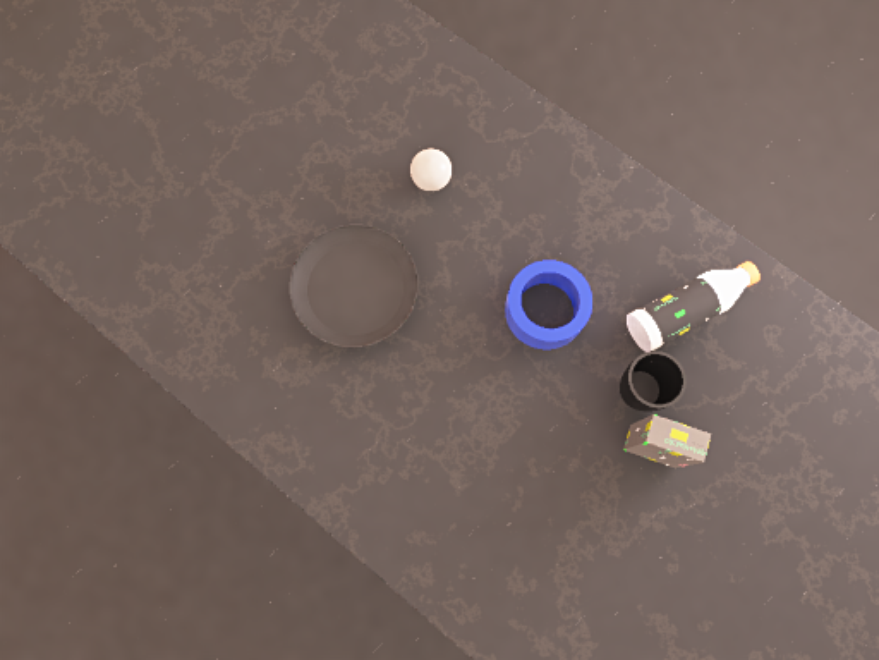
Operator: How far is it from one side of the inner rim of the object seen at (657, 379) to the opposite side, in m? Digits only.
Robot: 0.062
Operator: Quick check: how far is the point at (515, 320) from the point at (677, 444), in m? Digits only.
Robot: 0.244
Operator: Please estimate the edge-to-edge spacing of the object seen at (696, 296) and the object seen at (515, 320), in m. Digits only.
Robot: 0.050
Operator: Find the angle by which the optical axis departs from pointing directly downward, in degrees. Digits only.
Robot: 14
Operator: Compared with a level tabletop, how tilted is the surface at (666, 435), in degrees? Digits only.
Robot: 0
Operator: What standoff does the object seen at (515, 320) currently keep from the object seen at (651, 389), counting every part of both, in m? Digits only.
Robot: 0.073
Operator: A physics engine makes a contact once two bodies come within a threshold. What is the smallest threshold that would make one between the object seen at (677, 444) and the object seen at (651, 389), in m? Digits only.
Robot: 0.014
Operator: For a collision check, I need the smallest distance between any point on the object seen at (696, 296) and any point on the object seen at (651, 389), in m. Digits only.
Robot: 0.014
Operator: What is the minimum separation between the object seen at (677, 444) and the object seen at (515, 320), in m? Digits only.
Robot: 0.132
